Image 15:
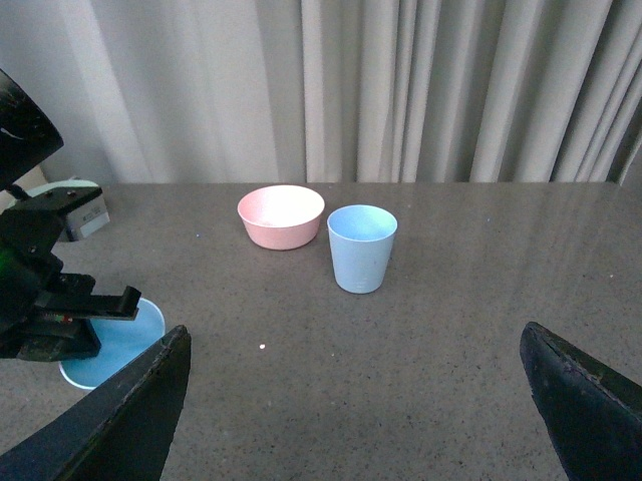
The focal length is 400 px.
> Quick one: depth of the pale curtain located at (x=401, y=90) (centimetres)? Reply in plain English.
In this image, the depth of the pale curtain located at (x=401, y=90) is roughly 61.9 cm.
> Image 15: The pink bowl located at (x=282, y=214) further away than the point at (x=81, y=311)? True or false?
True.
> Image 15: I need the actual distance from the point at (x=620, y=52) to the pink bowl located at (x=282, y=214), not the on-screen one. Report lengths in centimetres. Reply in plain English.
The actual distance between the point at (x=620, y=52) and the pink bowl located at (x=282, y=214) is close to 54.6 cm.
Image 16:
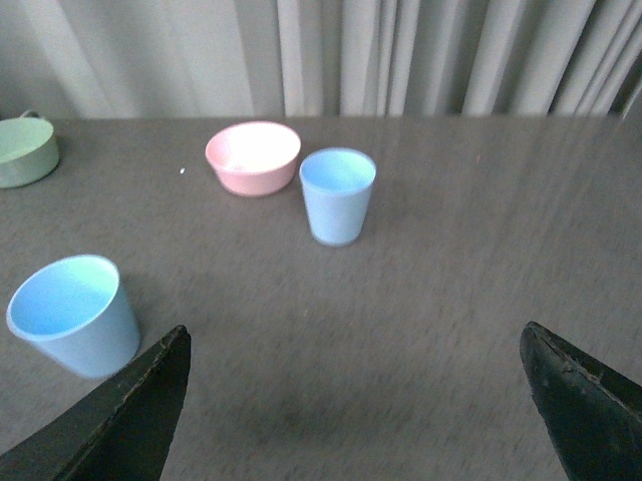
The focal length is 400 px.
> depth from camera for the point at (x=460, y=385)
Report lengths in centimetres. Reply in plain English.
Looking through the camera, the point at (x=460, y=385) is about 32.5 cm away.
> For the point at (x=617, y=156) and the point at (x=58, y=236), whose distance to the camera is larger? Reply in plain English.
Looking at the point at (x=617, y=156) and the point at (x=58, y=236), the one further back is the point at (x=617, y=156).
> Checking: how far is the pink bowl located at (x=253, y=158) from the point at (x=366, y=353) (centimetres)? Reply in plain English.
The 3D distance between the pink bowl located at (x=253, y=158) and the point at (x=366, y=353) comes to 33.3 cm.
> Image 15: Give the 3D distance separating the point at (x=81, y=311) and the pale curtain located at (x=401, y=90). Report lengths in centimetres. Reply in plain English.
Between the point at (x=81, y=311) and the pale curtain located at (x=401, y=90), the distance is 53.9 cm.
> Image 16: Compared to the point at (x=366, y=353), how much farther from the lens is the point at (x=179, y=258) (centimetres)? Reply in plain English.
The depth gap between the point at (x=366, y=353) and the farther point at (x=179, y=258) is 8.4 cm.
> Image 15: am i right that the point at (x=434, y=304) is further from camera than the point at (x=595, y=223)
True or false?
False.
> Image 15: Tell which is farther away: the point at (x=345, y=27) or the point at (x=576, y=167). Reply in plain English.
Between the point at (x=345, y=27) and the point at (x=576, y=167), the greater distance from the camera belongs to the point at (x=576, y=167).
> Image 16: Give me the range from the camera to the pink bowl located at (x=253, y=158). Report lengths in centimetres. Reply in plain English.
Measured from the camera, the pink bowl located at (x=253, y=158) is 56.1 cm away.
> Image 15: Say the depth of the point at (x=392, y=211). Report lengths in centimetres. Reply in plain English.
The point at (x=392, y=211) appears at a camera distance of 63.6 cm.
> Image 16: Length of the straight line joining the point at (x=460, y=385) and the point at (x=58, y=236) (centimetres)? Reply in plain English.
The point at (x=58, y=236) lies at a distance from the point at (x=460, y=385) of about 45.5 cm.
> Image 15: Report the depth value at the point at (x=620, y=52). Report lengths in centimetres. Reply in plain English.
The depth at the point at (x=620, y=52) is 57.3 cm.
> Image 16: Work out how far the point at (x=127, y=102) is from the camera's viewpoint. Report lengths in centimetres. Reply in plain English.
Relative to the camera, the point at (x=127, y=102) sits at a depth of 65.6 cm.
